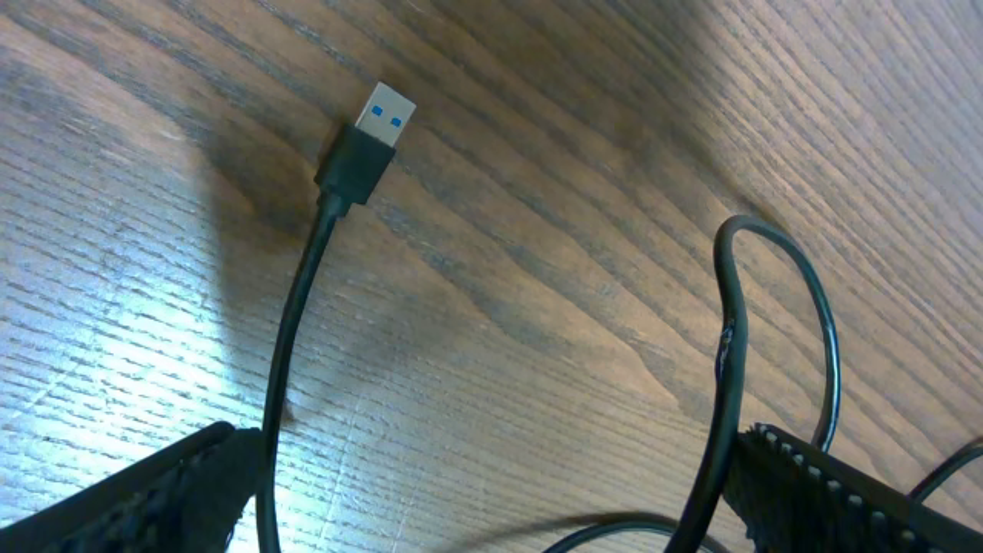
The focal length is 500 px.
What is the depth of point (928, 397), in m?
0.241
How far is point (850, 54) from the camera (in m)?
0.184
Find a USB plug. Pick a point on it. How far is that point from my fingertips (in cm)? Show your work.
Where the fingertips would meet: at (490, 454), depth ≈ 9.5 cm
USB plug: at (360, 155), depth ≈ 12.7 cm
Ahead = object depth - fingertip depth = 12.7 - 9.5 = 3.2 cm
Right of the fingertips ≈ -3.4 cm
Down from the fingertips ≈ -6.5 cm
Distance = √(ahead² + right² + down²) = √(3.2² + (-3.4)² + (-6.5)²) = 8.0 cm
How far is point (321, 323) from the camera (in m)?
0.141
